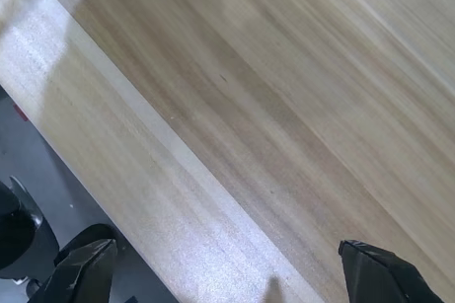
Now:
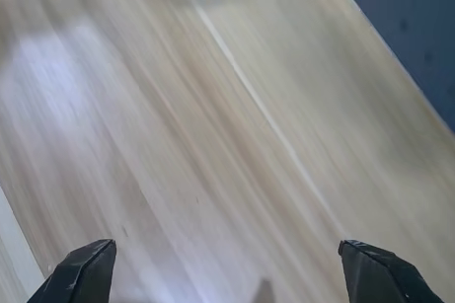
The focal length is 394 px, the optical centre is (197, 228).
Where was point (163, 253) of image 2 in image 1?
[262, 88]
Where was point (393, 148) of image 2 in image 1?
out of view
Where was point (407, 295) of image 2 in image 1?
on the gripper
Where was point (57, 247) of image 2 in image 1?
[175, 99]
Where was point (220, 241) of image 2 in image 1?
[307, 71]
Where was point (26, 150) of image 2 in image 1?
[125, 29]
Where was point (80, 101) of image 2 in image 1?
out of view
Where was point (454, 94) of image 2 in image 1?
out of view
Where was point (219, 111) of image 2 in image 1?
out of view
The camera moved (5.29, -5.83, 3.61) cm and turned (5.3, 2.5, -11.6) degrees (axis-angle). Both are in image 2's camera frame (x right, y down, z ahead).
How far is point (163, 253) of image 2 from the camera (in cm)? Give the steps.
Same point in image 1: (262, 88)
Lens distortion: small
Without the rotation = (262, 88) rotated by (-5.3, -2.5, 11.6) degrees = (265, 142)
Parallax in y = 142 - 253 = -111 px
Pixels from centre = 142 - 228 = -86 px
Depth = (focal length * move down - pixels from centre * move ahead) / parallax = (394 * (-5.83) - (-86) * 3.61) / (-111) = (-2297.02 - (-310.46)) / (-111) = -1986.56 / (-111) = 17.9 cm
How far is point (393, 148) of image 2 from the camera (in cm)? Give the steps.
Same point in image 1: out of view, so can't triangulate
Depth ≈ 21.4 cm
